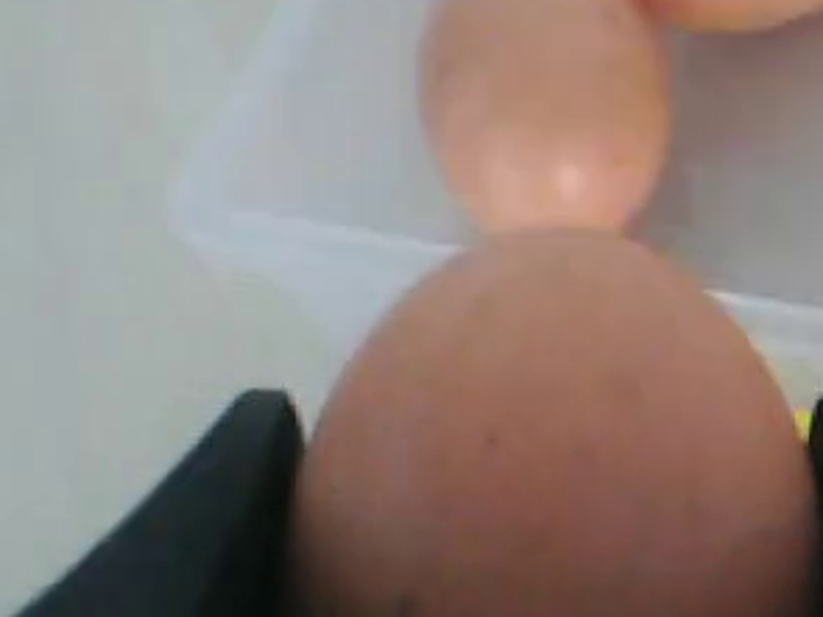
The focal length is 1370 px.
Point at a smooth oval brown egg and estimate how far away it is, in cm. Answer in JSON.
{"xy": [542, 54], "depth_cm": 21.9}
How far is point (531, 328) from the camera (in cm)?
9.3
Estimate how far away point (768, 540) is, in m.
0.091
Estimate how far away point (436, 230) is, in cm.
25.7
